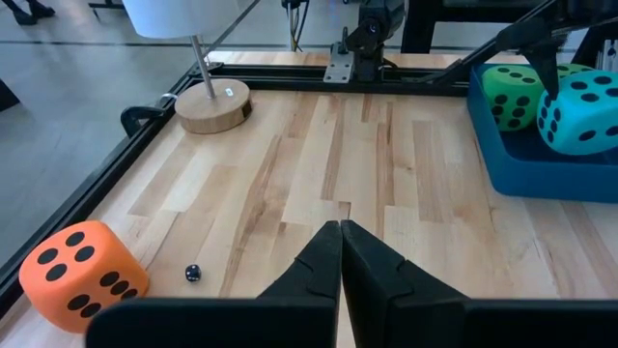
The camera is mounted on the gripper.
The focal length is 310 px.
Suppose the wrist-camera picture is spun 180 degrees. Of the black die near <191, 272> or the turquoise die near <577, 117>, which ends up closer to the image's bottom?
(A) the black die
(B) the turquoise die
(B)
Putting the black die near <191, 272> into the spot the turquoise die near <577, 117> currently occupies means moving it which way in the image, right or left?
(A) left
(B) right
(B)
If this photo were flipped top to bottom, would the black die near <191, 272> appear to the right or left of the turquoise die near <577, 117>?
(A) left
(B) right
(A)
